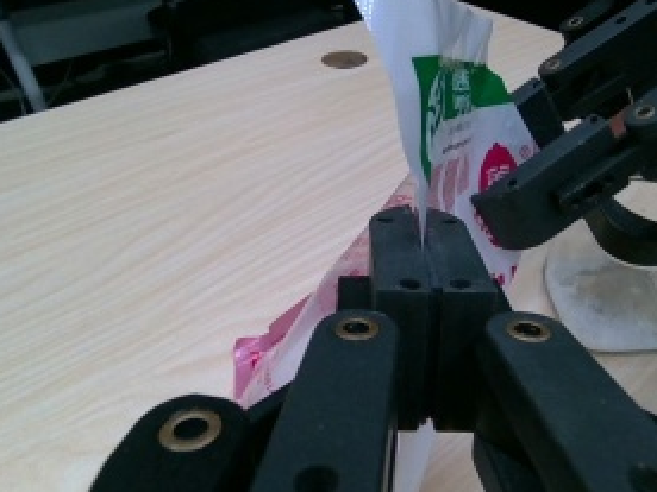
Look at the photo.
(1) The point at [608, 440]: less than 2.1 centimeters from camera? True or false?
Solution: false
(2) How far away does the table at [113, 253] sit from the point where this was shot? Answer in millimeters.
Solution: Maybe 341 millimeters.
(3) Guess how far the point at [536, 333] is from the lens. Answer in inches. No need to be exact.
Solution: Close to 3 inches.
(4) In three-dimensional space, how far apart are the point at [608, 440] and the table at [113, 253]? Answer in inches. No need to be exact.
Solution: Around 13 inches, point to point.
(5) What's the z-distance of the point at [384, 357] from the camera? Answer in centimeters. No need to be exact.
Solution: The depth is 7 centimeters.
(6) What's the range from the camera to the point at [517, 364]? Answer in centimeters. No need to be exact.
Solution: About 6 centimeters.
